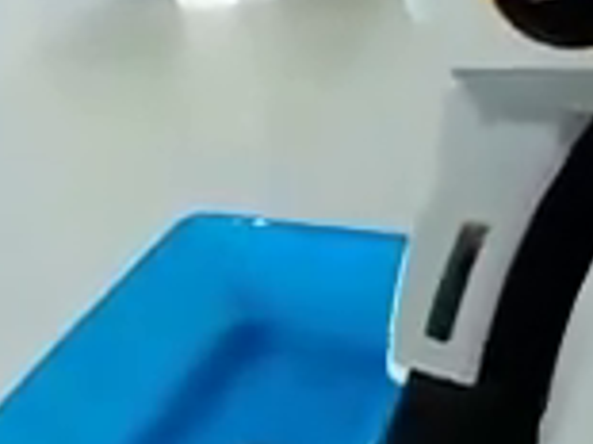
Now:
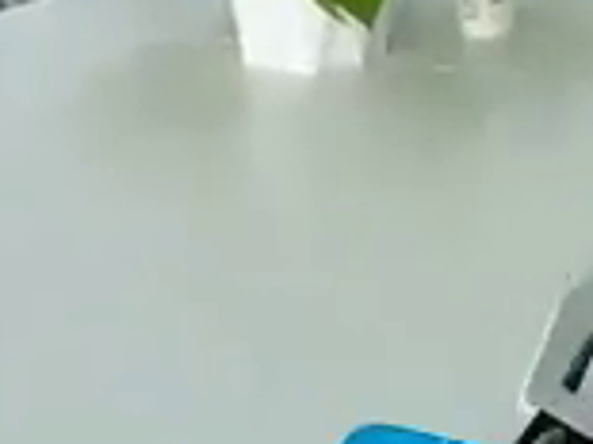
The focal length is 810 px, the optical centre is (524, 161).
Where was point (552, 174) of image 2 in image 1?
[426, 57]
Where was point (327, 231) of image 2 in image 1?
[228, 121]
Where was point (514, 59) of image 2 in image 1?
out of view
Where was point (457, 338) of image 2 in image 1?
[316, 184]
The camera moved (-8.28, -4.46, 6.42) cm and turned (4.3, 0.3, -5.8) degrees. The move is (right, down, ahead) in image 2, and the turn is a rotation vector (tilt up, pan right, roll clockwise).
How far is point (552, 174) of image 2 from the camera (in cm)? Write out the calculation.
In image 1: (426, 57)
Lens distortion: small
Corrected for the turn = (426, 57) rotated by (-4.3, -0.3, 5.8) degrees = (430, 109)
Disparity in x = 430 - 552 = -122 px
Pixels from centre = 430 - 524 = -94 px
Depth = (focal length × move right - pixels from centre × move ahead) / disparity = (810 × (-8.28) - (-94) × 6.42) / (-122) = (-6706.8 - (-603.48)) / (-122) = -6103.32 / (-122) = 50.0 cm
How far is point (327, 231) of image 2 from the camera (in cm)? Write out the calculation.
In image 1: (228, 121)
Lens distortion: too large to triangulate
Depth by eye ≈ 42.2 cm
